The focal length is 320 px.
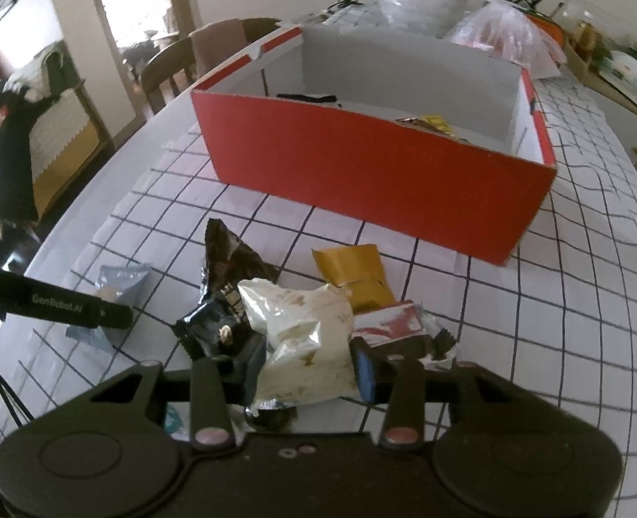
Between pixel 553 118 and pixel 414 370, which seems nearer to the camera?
pixel 414 370

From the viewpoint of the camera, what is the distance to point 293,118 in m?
0.20

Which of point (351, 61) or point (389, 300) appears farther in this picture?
point (351, 61)

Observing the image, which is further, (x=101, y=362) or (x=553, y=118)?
(x=553, y=118)

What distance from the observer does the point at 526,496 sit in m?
0.03

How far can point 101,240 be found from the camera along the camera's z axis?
28.0cm

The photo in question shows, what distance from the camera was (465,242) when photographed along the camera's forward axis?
0.23 metres

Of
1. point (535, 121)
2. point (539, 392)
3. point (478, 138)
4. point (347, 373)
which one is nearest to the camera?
point (347, 373)

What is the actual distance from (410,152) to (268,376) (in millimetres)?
152

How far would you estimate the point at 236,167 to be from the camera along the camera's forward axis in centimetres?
28.0

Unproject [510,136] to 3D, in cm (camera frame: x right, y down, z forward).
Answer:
(21.5, -13.8, 29.6)

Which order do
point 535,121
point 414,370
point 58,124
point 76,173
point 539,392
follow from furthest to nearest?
point 76,173
point 58,124
point 535,121
point 539,392
point 414,370

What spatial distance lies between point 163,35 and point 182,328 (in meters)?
3.27

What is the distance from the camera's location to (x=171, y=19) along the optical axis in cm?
206.1

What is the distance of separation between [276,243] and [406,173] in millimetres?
118

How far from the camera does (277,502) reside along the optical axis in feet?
0.13

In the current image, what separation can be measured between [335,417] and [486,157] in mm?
180

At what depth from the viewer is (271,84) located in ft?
1.06

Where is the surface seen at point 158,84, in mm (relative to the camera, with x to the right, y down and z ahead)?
(-381, -424, 625)

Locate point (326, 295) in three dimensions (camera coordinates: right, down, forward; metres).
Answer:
(0.004, 0.016, 0.141)

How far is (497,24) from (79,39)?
2.06m

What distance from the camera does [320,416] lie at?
182 mm

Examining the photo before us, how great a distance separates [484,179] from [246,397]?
0.18 metres
